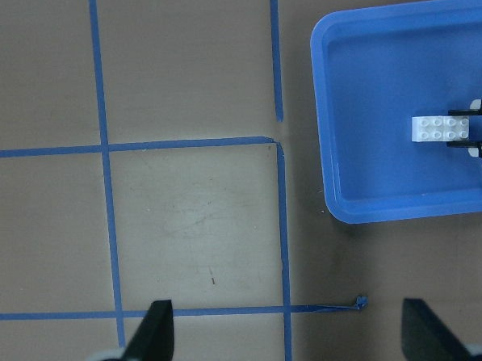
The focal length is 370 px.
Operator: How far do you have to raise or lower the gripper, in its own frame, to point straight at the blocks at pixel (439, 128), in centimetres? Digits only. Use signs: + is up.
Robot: +7.5
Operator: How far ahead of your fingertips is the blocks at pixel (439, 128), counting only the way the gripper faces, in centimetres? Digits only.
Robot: 32.6
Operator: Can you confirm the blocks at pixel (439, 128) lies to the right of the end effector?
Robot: yep
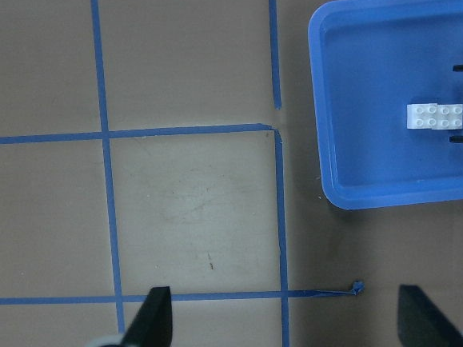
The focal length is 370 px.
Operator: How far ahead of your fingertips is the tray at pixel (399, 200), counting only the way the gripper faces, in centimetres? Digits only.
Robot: 32.2
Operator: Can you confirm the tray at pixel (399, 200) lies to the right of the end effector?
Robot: yep
